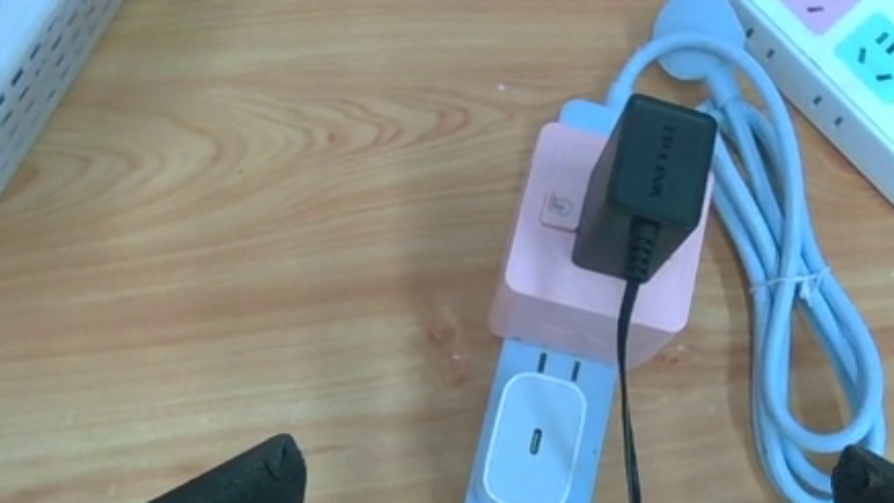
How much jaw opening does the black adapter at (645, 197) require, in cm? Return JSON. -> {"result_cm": 3.1}
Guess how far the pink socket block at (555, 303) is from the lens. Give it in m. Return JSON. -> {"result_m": 0.273}
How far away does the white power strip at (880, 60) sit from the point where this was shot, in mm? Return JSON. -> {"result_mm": 378}
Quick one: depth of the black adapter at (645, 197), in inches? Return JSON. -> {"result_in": 9.1}
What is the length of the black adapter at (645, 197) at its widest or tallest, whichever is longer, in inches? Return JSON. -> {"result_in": 1.9}
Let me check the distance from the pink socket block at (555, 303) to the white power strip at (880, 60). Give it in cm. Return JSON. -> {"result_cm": 20.6}
